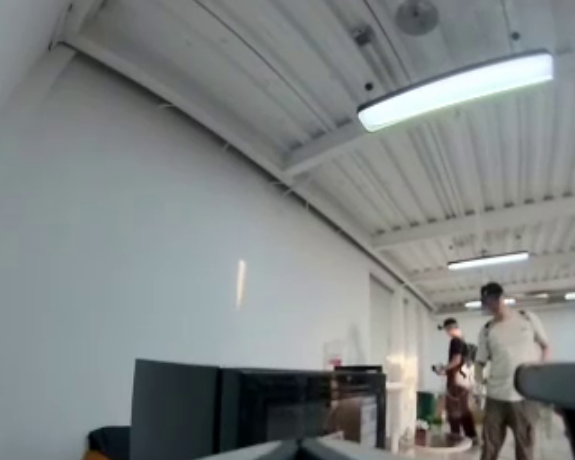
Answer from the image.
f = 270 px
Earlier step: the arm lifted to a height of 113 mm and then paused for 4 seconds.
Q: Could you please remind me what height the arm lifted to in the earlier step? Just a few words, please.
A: 113 mm
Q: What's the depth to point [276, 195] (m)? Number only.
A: 2.56
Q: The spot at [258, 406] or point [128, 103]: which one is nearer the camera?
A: spot at [258, 406]
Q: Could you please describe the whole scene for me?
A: The view looks up at a tilt into a white-walled room with a ribbed white ceiling and bright light fixtures. A black, box-shaped object sits along the bottom of the view near the wall. Two people wearing dark caps stand in the background on the right.
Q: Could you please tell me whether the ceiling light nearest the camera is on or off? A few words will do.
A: It is on
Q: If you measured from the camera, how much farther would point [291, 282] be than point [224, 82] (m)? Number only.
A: 0.46
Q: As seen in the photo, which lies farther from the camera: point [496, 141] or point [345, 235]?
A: point [345, 235]
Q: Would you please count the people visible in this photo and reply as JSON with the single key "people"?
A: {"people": 2}
